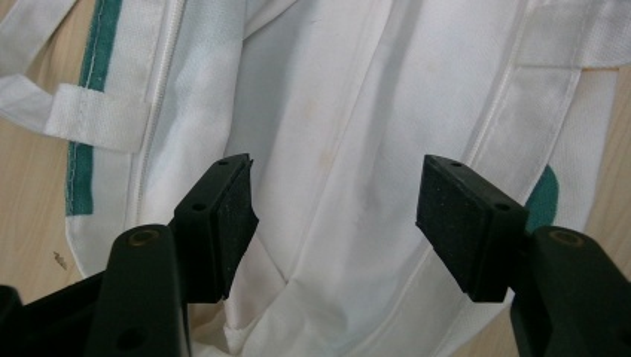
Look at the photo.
[INFO] closer to viewer the spot at pixel <45, 174> vs the spot at pixel <259, 153>: The spot at pixel <259, 153>.
[INFO] distance camera to the spot at pixel <478, 310>: 14.4 centimeters.
[INFO] more remote of the spot at pixel <532, 338> and the spot at pixel <316, 89>: The spot at pixel <316, 89>.
